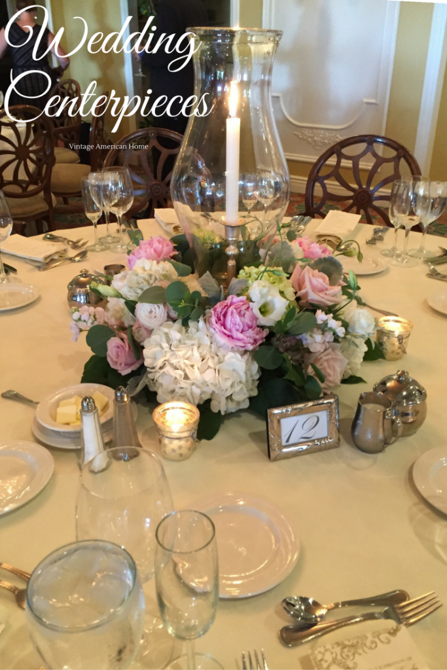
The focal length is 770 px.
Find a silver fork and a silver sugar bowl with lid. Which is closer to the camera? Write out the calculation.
Silver fork: pixel (393, 614), depth ≈ 87.6 cm
Silver sugar bowl with lid: pixel (406, 399), depth ≈ 114.2 cm
Comparison: 87.6 < 114.2
Closer: silver fork
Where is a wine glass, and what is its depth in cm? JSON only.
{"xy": [411, 214], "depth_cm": 180.3}
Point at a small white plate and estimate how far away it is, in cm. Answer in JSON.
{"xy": [250, 542], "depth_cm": 95.3}
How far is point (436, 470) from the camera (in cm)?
107.1
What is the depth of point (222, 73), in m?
1.325
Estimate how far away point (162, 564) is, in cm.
76.8
